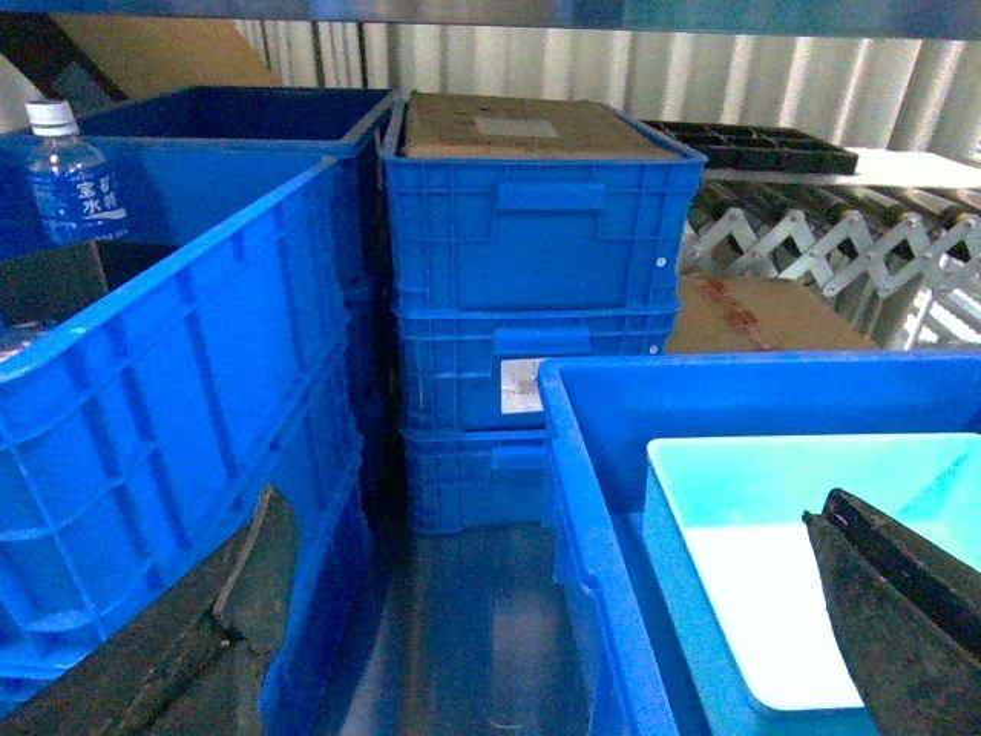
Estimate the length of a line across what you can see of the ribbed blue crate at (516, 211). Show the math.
Physical size ~ 29.5 cm
Endpoints: (390, 205), (684, 219)
Size in pixels = sqrt((684 - 390)**2 + (219 - 205)**2) = 294 px
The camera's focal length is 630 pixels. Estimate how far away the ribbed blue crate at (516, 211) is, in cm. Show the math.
Distance from the camera = focal length * physical size / size in pixels = 630 * 29.5 / 294 = 63.2 cm
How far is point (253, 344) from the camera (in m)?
0.432
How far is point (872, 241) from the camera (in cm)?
113.6
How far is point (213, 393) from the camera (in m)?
0.374
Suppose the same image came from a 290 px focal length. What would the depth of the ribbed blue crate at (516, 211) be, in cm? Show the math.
Distance from the camera = focal length * physical size / size in pixels = 290 * 29.5 / 294 = 29.1 cm
